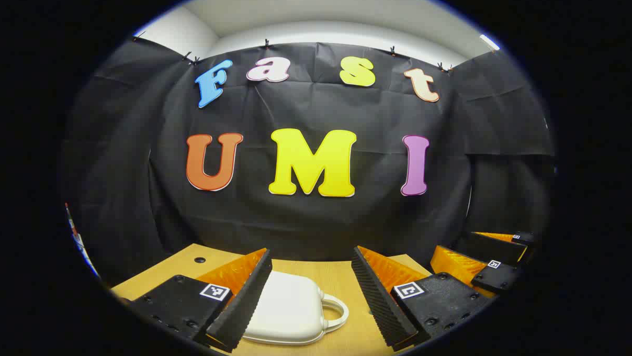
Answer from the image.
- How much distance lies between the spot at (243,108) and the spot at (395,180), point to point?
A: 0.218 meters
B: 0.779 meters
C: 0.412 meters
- B
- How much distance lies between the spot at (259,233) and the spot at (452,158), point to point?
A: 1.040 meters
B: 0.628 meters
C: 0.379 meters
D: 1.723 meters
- A
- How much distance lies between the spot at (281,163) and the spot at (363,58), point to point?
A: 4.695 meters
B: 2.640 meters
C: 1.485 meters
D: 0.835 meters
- D
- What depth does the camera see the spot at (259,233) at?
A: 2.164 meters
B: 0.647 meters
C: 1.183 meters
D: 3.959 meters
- B
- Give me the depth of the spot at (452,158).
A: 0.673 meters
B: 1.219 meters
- A
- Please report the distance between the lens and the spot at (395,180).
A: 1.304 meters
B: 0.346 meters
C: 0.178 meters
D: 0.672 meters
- D
